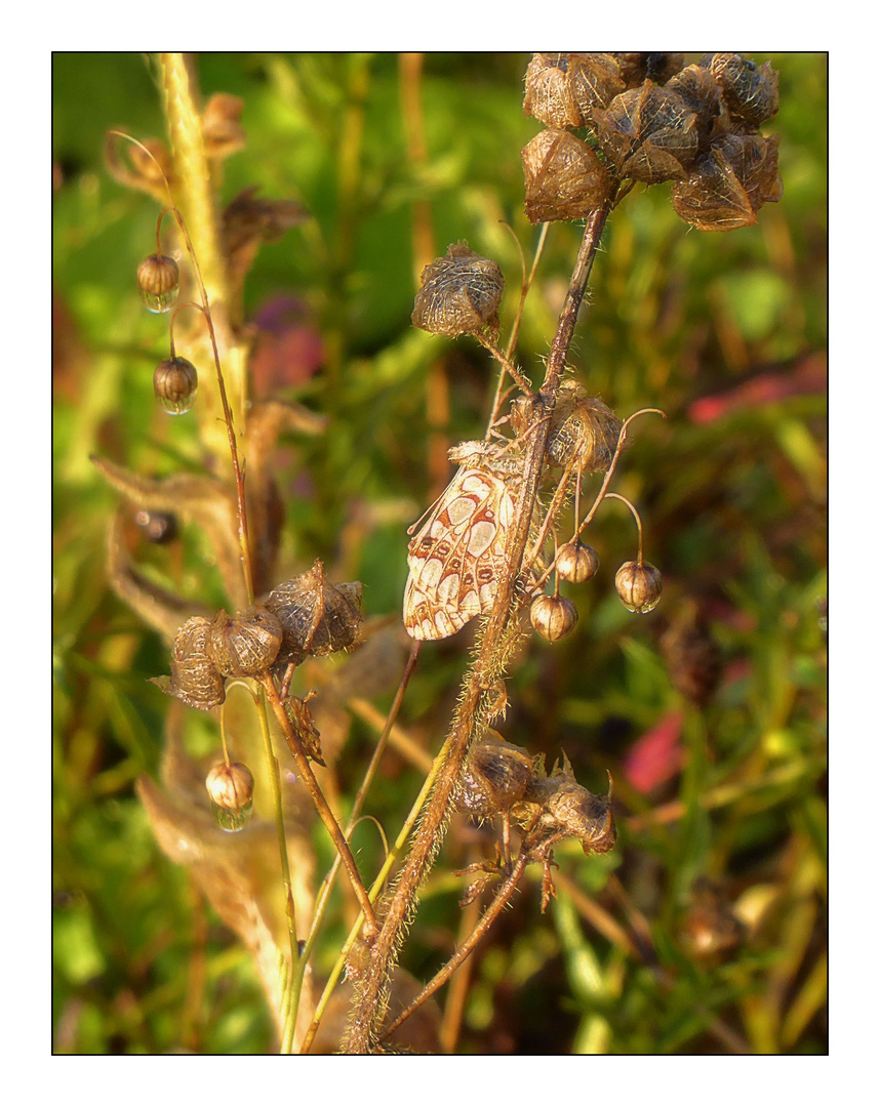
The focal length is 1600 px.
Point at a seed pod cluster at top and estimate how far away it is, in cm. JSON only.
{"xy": [653, 133], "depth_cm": 15.3}
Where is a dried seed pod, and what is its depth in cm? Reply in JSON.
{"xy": [730, 182], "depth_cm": 15.6}
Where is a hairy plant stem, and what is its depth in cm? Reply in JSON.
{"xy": [477, 678], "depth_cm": 16.1}
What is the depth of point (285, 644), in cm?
16.0
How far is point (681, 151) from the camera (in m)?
0.154
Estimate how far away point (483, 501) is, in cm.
16.8
